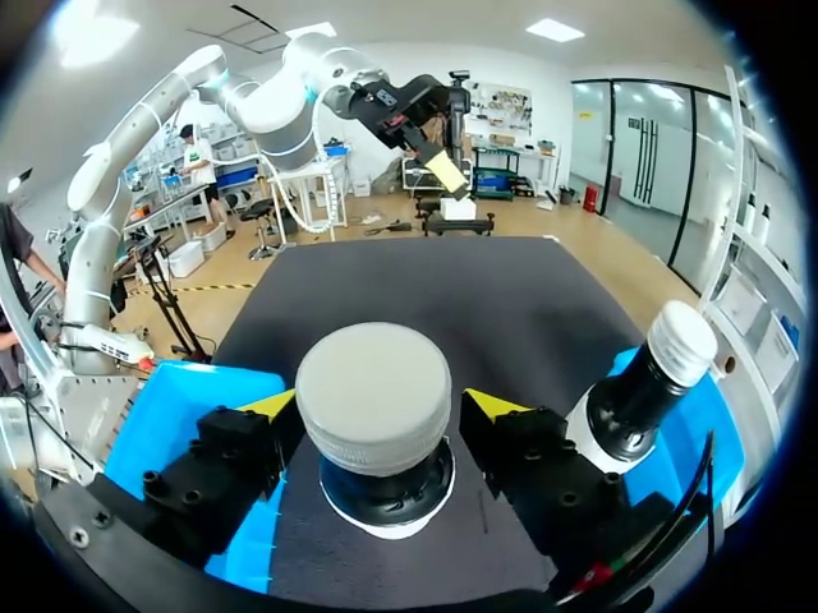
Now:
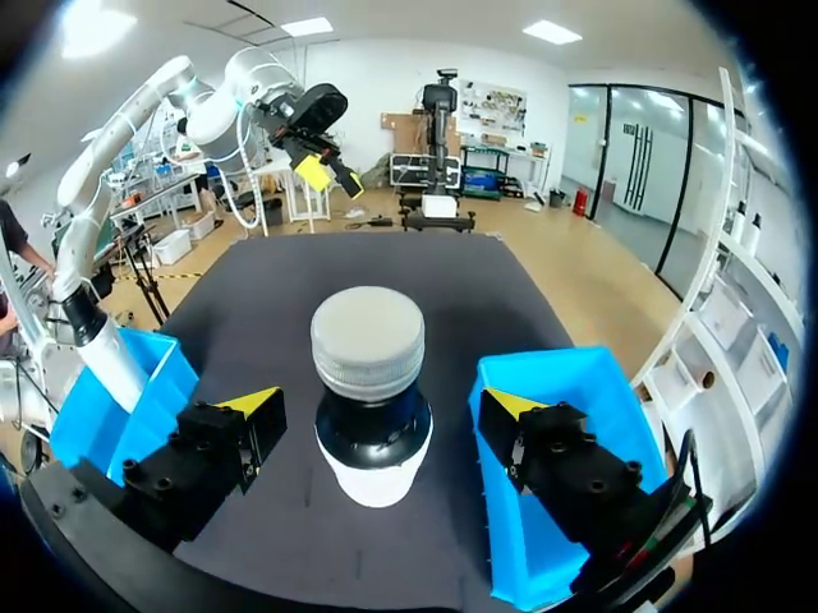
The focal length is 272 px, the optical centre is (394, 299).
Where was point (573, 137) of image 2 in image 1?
[579, 133]
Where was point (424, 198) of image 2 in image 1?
[443, 201]
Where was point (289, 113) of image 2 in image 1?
[391, 101]
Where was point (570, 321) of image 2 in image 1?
hidden
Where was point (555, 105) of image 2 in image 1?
[560, 102]
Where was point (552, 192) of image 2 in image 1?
[562, 189]
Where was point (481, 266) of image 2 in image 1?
[553, 270]
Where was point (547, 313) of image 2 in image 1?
[620, 312]
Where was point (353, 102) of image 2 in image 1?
hidden
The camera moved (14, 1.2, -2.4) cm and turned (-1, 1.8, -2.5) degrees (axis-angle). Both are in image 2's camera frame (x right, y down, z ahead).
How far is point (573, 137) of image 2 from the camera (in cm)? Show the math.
In image 1: (579, 133)
Lens distortion: too large to triangulate
Depth by eye: about 334.3 cm
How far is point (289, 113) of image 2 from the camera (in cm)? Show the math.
In image 1: (391, 101)
Lens distortion: too large to triangulate
Depth by eye: about 28.5 cm
